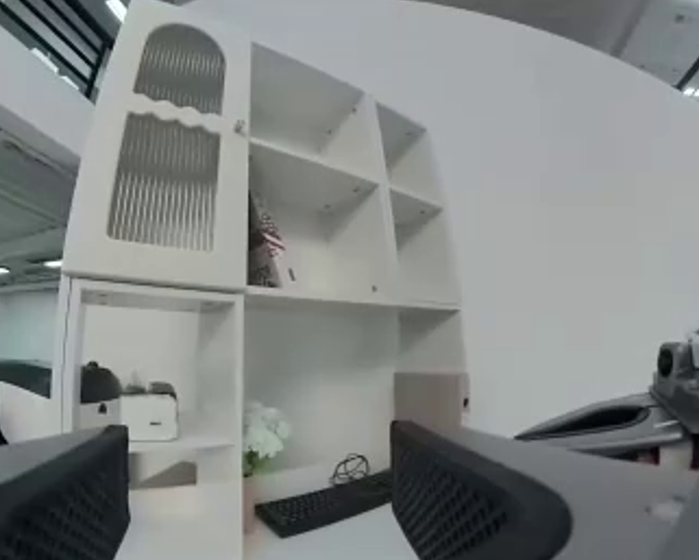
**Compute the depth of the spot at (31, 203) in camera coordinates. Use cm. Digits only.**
212.6

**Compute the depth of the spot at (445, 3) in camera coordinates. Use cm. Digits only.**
302.1

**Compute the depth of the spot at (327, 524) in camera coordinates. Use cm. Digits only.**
65.1

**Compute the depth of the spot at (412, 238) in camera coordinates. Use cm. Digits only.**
113.6

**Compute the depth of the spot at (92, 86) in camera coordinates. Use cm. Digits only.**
172.9

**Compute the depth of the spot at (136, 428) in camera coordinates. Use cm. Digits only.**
39.2

